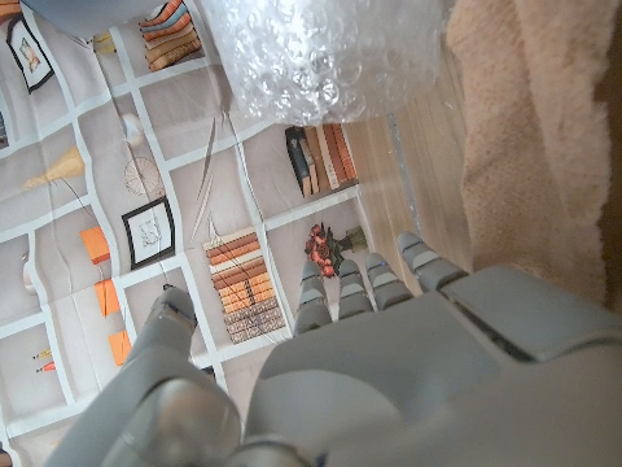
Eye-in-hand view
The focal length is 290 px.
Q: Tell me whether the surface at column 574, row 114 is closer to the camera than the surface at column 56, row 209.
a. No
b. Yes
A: b
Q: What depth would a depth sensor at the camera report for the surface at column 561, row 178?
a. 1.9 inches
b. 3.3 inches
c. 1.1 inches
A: b
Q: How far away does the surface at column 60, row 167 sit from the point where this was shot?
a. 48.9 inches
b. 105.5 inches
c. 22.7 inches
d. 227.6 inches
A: c
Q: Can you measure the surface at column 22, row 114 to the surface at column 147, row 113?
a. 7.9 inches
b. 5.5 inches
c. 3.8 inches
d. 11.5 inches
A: d
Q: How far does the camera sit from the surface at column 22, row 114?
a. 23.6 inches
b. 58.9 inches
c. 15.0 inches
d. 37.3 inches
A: a
